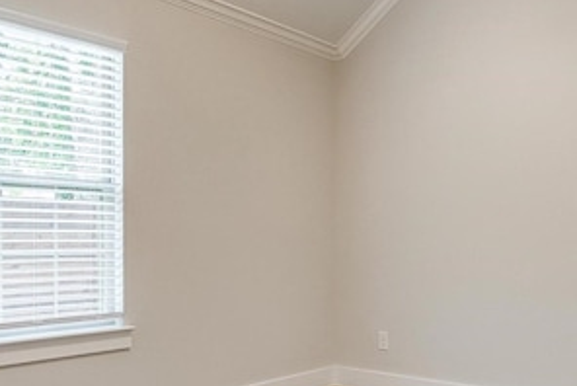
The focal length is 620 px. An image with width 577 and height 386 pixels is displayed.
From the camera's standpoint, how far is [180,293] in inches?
136

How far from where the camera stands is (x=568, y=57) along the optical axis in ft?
11.2

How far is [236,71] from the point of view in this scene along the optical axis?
12.6 feet

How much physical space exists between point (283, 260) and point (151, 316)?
105 cm

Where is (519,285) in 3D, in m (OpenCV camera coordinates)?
(1.36, 0.54, 3.50)

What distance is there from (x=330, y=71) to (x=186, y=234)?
1.72 meters

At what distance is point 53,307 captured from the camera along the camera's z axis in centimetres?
297

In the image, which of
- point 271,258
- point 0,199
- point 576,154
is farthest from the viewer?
point 271,258

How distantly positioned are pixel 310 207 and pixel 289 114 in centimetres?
64

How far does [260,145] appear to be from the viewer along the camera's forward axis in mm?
3955

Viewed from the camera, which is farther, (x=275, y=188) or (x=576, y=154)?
(x=275, y=188)

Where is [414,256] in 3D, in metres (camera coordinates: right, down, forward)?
(0.83, 0.42, 4.01)

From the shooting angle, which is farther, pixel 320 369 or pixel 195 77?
pixel 320 369

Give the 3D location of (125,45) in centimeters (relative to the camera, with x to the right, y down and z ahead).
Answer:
(-80, -72, 329)

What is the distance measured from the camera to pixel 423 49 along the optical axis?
406 cm

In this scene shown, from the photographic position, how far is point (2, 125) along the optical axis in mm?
2834

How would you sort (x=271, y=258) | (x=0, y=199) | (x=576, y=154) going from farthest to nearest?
(x=271, y=258)
(x=576, y=154)
(x=0, y=199)

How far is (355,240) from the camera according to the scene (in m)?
4.34

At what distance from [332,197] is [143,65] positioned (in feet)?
5.47

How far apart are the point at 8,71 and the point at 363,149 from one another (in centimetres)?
227

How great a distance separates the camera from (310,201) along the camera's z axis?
430 cm

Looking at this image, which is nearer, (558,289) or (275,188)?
(558,289)

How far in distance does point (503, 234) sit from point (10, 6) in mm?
2761
